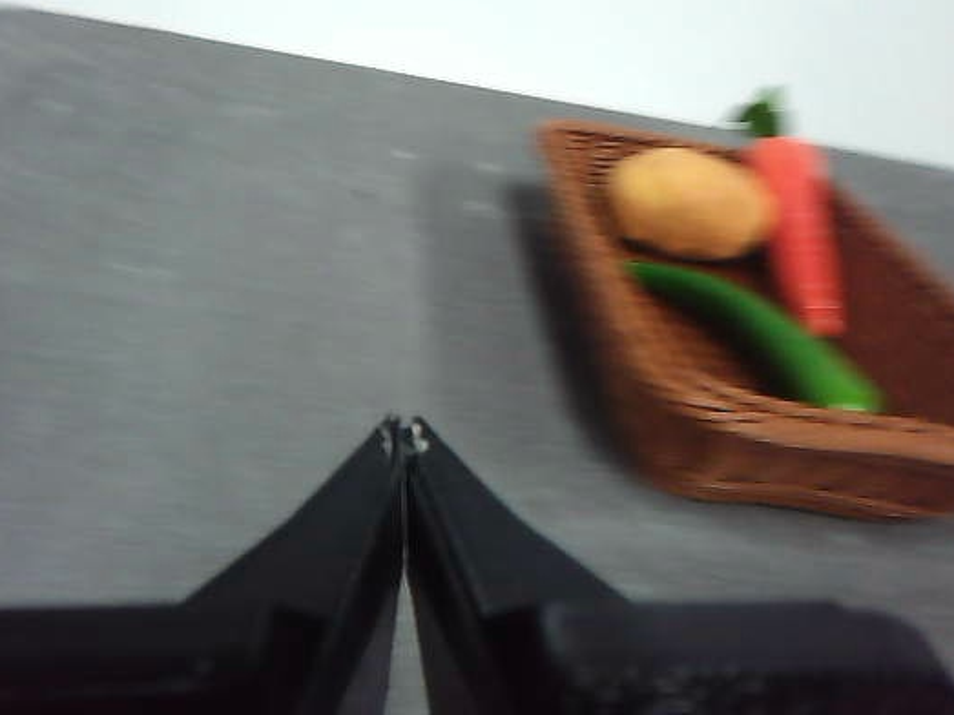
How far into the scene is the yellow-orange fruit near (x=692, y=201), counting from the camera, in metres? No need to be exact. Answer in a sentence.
In this image, the depth of the yellow-orange fruit near (x=692, y=201) is roughly 0.46 m.
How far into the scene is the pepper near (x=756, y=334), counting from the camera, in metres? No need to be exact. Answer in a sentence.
In this image, the depth of the pepper near (x=756, y=334) is roughly 0.39 m.
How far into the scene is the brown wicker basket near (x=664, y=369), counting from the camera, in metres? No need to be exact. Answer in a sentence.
In this image, the depth of the brown wicker basket near (x=664, y=369) is roughly 0.29 m.
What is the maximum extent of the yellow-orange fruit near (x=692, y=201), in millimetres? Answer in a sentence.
Based on the photo, the length of the yellow-orange fruit near (x=692, y=201) is estimated at 97 mm.
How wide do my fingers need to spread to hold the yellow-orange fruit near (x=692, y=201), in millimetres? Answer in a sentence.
The width across the yellow-orange fruit near (x=692, y=201) works out to 63 mm.
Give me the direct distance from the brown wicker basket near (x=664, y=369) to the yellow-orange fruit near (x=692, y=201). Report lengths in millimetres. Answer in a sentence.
The direct distance between the brown wicker basket near (x=664, y=369) and the yellow-orange fruit near (x=692, y=201) works out to 200 mm.
